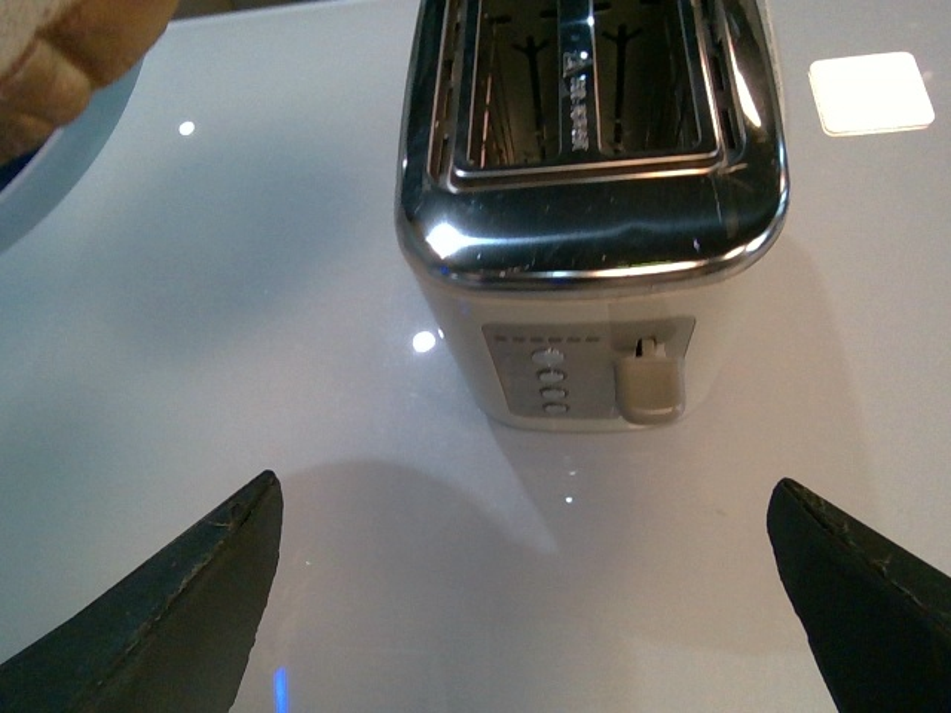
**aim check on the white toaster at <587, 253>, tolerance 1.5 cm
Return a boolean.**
false

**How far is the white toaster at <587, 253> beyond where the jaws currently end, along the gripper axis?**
12.1 cm from the fingertips.

